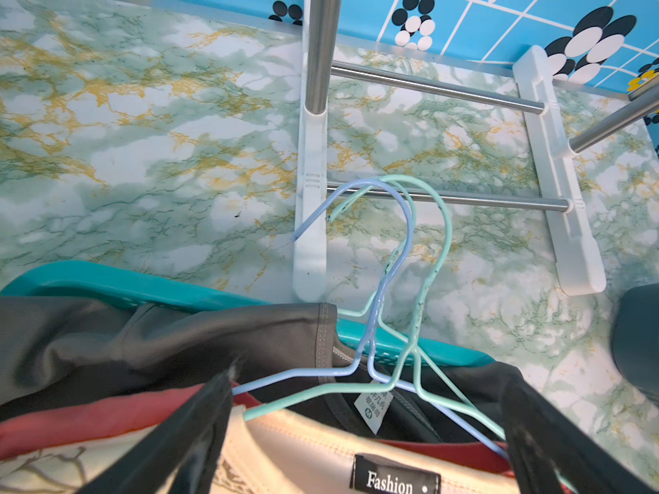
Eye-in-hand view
Does pixel <320, 206> appear deeper in the image than pixel <462, 117>? (yes/no) -> No
Is pixel <262, 343> nearer to the camera than pixel <142, 92>, or the other way round? -> pixel <262, 343>
Estimate depth: the grey bin at <645, 342>. Measure in millimeters. -> 320
